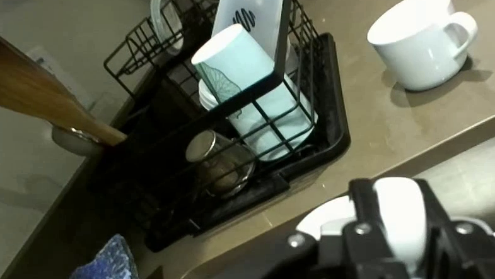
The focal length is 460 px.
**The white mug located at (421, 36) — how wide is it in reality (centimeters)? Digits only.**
8.9

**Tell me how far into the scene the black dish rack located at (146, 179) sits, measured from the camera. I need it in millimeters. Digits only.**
543

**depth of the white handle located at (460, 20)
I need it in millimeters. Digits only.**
430

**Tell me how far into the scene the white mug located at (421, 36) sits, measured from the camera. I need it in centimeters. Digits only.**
44.4

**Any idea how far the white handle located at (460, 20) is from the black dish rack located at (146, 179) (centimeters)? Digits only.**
38.1

